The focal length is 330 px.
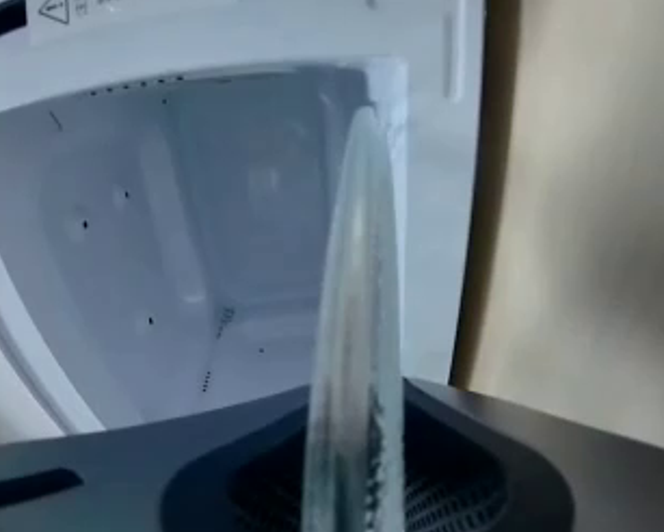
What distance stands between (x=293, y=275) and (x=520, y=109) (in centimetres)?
35.6

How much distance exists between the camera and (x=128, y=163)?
26.0 cm

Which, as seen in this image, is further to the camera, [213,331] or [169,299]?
[213,331]

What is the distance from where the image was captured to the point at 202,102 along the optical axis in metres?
0.300

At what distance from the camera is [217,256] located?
39.8 centimetres

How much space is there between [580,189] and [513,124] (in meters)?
0.042

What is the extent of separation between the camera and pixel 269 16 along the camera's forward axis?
0.083 m

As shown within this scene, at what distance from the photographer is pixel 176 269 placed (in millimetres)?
342

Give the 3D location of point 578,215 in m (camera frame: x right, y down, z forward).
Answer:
(0.080, -0.015, 0.087)

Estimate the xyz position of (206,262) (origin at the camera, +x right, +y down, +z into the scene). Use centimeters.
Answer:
(-15.1, -0.2, 39.2)

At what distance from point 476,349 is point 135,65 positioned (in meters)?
0.205

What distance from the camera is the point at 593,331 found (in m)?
0.088

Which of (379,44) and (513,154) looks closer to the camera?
(379,44)

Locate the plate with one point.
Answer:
[357, 377]

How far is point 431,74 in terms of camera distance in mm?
93

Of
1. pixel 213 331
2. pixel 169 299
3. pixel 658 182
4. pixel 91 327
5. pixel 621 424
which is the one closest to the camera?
pixel 658 182

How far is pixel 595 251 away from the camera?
8.3cm

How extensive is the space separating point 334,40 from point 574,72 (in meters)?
0.077
